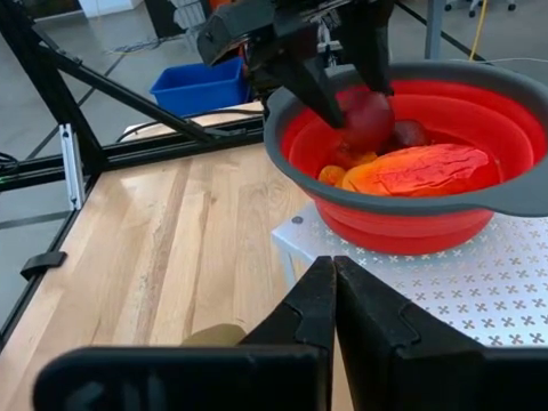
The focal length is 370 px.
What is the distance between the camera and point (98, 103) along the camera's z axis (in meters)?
3.46

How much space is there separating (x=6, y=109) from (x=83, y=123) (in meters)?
3.95

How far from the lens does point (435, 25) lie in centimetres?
250.2

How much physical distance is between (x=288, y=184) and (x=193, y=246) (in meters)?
0.18

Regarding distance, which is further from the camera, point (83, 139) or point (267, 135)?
point (83, 139)

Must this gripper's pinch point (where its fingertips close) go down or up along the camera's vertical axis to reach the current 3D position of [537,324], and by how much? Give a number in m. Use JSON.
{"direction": "down", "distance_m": 0.050}

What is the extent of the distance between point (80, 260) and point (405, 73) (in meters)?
0.50

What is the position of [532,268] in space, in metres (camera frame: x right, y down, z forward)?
(0.171, 0.042, 0.232)

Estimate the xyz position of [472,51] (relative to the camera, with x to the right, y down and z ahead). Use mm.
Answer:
(1666, -1291, 3003)

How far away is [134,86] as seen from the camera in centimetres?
365.0

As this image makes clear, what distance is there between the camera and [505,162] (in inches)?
10.35

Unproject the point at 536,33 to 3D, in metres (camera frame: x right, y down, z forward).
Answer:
(2.272, -1.491, 3.058)

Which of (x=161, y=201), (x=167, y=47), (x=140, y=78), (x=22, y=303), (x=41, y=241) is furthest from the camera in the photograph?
(x=167, y=47)

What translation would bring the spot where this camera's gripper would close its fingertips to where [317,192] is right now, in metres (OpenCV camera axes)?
(0.009, -0.027, 0.106)

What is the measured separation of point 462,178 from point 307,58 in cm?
13.1

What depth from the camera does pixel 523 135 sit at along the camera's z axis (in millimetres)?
253

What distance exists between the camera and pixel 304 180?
22.2 cm

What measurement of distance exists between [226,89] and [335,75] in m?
2.11

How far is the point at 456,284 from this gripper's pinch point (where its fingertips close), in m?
0.17

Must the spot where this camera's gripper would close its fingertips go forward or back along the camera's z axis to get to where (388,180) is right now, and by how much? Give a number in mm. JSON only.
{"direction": "forward", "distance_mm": 135}

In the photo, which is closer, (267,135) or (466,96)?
(267,135)

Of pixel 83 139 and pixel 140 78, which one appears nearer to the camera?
pixel 83 139

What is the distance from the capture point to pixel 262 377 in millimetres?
34

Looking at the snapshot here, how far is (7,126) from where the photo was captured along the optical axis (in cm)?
343.5

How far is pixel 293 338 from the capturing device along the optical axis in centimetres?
6.0

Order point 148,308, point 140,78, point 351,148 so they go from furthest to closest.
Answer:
point 140,78
point 148,308
point 351,148

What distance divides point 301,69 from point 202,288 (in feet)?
0.99
